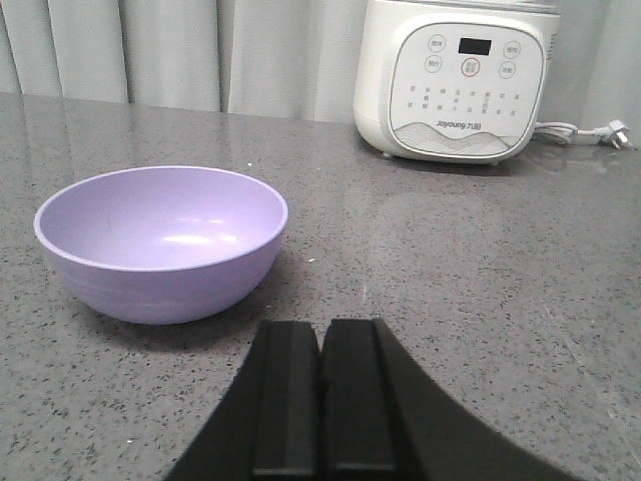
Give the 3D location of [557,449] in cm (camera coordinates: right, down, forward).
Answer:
(10.6, 10.1, 22.4)

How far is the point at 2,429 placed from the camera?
0.211m

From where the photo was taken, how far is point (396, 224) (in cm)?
42.1

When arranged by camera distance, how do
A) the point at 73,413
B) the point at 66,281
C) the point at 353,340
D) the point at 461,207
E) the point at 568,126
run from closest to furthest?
the point at 353,340
the point at 73,413
the point at 66,281
the point at 461,207
the point at 568,126

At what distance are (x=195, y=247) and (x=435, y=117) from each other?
0.301 m

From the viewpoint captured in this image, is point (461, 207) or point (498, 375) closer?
point (498, 375)

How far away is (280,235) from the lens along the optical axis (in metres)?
0.274

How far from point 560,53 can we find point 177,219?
1.919ft

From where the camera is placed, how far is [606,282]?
361 millimetres

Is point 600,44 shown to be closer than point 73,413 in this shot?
No

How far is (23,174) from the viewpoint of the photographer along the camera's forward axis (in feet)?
1.510

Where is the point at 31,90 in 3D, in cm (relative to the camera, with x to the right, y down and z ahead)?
(-41.6, -19.2, 71.8)

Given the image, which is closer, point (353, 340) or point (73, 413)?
point (353, 340)

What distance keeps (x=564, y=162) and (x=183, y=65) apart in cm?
51.6

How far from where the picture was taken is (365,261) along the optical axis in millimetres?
362

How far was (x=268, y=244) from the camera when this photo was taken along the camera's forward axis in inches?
10.22

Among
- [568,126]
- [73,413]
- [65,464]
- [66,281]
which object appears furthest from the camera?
[568,126]

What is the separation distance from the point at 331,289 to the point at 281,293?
3.3 centimetres

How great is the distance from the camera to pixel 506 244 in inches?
15.87

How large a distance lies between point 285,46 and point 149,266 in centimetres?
45.7

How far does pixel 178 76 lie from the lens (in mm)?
701

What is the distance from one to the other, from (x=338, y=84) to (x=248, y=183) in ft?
1.327

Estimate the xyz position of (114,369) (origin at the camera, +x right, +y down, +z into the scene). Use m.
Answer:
(-0.102, 0.072, 0.247)
